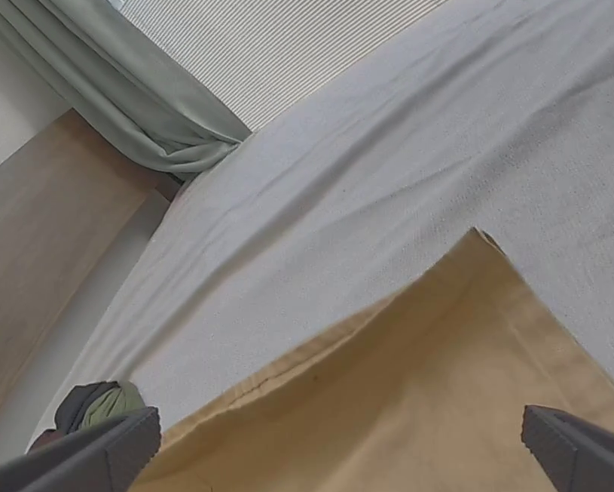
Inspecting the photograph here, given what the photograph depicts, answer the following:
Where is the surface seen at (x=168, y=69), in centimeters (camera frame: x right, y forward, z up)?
(-43.0, 109.4, 52.9)

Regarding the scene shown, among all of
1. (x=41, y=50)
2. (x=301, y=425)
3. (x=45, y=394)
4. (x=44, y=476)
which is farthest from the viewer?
(x=41, y=50)

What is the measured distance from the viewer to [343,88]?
2.679ft

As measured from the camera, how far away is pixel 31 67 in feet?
3.63

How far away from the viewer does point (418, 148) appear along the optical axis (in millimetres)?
400

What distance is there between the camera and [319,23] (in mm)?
1002

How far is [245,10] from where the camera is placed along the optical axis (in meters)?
1.01

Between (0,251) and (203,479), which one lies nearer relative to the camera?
(203,479)

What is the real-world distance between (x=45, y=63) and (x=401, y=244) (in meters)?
1.29

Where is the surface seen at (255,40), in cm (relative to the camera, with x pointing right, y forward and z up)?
(-16.3, 107.0, 60.5)

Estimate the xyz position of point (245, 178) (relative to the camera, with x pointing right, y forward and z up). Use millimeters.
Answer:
(-136, 840, 145)

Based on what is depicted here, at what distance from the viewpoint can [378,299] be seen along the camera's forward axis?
0.30 meters

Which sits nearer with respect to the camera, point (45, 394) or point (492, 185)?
point (492, 185)

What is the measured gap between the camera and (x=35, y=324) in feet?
2.88

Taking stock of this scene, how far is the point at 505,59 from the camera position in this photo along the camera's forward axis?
0.39 meters

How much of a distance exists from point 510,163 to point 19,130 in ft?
4.40

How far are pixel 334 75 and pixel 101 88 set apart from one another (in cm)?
71.9

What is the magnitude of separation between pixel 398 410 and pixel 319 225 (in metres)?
0.26

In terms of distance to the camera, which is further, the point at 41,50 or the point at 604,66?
the point at 41,50

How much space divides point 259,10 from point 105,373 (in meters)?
0.99

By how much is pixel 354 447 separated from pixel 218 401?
164mm

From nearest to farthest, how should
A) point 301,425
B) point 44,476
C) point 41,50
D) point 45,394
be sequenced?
point 44,476
point 301,425
point 45,394
point 41,50

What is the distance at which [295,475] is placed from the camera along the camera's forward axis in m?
0.23
